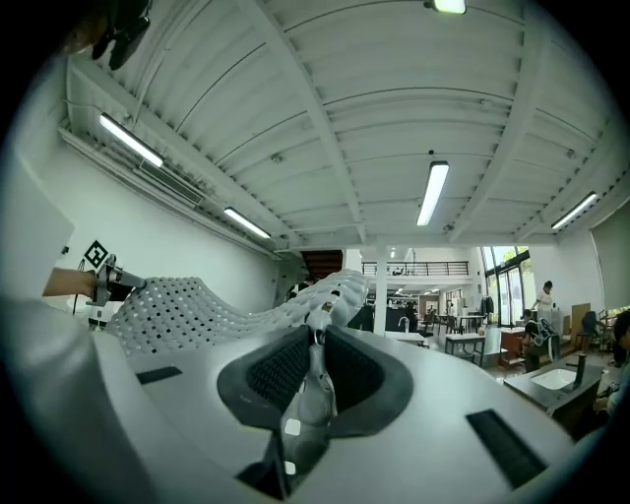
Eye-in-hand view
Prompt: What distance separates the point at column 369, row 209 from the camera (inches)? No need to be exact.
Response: roughly 90 inches

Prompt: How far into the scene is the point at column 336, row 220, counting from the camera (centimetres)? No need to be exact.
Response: roughly 276 centimetres

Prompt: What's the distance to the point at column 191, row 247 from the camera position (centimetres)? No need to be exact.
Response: roughly 250 centimetres

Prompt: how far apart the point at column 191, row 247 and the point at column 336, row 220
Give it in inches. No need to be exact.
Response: roughly 120 inches

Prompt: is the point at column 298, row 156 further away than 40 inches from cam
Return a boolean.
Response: true

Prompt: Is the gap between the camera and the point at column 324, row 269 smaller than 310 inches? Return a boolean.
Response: true

